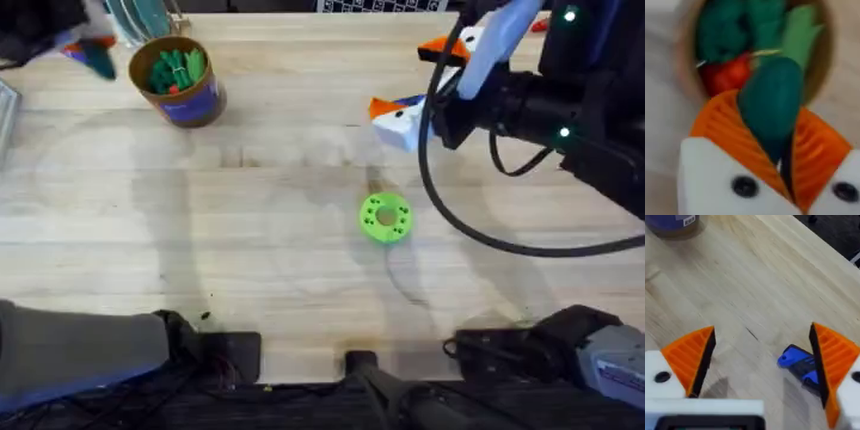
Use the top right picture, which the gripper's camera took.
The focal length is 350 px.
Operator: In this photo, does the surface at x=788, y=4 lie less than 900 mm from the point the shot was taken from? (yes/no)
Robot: Yes.
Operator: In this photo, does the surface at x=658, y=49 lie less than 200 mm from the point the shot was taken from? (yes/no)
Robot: No.
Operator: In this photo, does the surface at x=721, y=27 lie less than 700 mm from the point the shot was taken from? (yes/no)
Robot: Yes.
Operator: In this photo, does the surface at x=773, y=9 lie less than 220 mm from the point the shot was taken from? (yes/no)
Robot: No.
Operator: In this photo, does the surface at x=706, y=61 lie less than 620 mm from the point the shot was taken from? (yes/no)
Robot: Yes.
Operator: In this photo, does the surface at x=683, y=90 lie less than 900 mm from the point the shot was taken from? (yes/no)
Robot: Yes.
